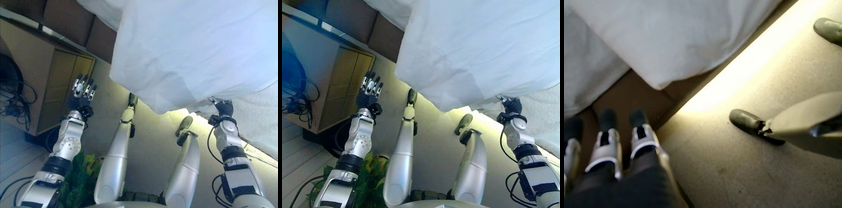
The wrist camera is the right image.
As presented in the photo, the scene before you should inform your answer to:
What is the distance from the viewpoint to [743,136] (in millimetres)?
492
